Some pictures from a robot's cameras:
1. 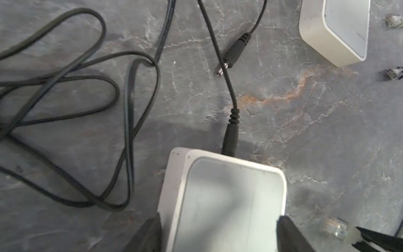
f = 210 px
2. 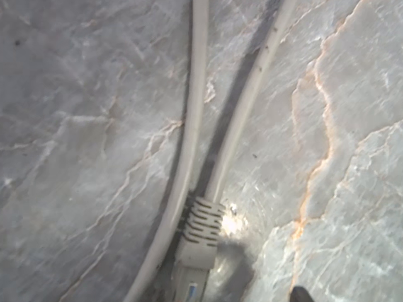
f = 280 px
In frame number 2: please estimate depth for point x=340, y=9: 12.7 centimeters
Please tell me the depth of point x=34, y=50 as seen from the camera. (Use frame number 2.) 9.5 centimeters
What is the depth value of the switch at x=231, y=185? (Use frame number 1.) 11.0 centimeters
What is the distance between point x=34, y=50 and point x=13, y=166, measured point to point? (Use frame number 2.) 3.6 centimeters
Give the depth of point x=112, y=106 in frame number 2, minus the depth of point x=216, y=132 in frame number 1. -3.3 centimeters
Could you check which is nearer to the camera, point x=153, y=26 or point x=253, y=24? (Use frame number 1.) point x=153, y=26
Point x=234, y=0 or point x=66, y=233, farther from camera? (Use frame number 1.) point x=234, y=0
